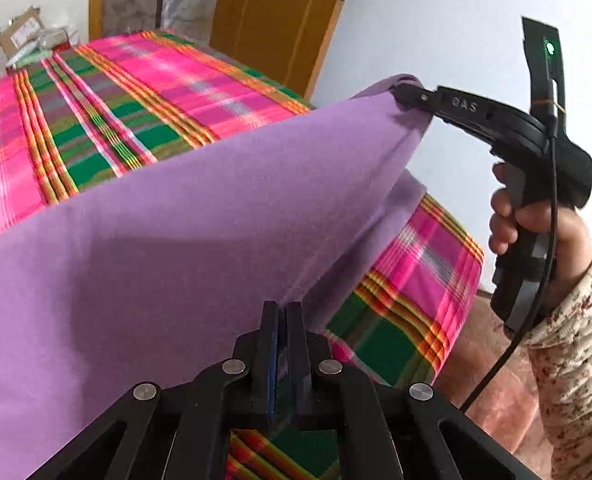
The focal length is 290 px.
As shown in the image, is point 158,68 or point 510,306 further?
point 158,68

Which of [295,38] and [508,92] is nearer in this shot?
[508,92]

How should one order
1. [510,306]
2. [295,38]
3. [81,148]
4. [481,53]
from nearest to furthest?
[510,306] < [81,148] < [481,53] < [295,38]

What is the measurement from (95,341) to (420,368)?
0.21m

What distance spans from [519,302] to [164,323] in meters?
0.23

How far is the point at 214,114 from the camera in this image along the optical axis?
288 mm

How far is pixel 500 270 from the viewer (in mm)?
167

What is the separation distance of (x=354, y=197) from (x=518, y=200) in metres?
0.12

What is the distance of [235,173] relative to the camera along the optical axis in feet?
0.62

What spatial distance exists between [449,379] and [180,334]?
392 mm

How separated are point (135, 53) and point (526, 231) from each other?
0.58m

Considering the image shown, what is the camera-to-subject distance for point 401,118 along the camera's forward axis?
219 millimetres

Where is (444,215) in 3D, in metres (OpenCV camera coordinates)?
(0.166, -0.027, 0.290)

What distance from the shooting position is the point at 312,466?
12.5cm

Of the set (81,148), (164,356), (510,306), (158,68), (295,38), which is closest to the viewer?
(164,356)

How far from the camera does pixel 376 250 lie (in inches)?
8.71

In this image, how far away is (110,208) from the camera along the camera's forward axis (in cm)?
16.1

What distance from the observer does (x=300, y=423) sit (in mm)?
64

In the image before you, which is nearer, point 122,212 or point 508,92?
point 122,212

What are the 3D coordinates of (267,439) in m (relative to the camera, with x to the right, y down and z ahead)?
(-0.015, 0.109, 0.128)

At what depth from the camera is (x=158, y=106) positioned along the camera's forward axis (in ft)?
0.91

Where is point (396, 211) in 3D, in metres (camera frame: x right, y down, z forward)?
(0.093, -0.026, 0.256)

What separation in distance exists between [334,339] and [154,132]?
0.25 meters
